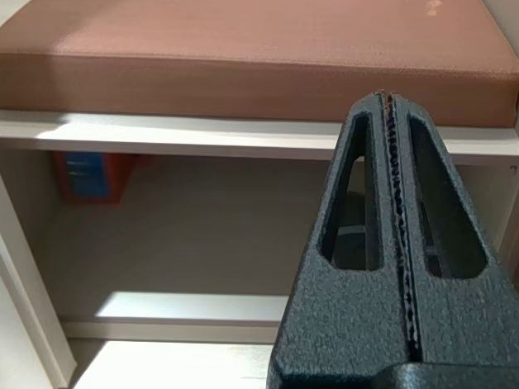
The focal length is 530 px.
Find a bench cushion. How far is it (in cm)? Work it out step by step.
Position in the image: (249, 27)
Opposite edges: (3, 25), (509, 45)
Size in the image = √((509 - 3)² + (45 - 25)²) = 506 px
Actual size ≈ 67.8 cm
Distance from the camera = focal length · actual size / size in the image = 530 · 67.8 / 506 = 71.0 cm
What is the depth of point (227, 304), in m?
0.891
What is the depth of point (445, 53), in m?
0.690
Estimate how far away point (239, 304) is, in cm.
89.2
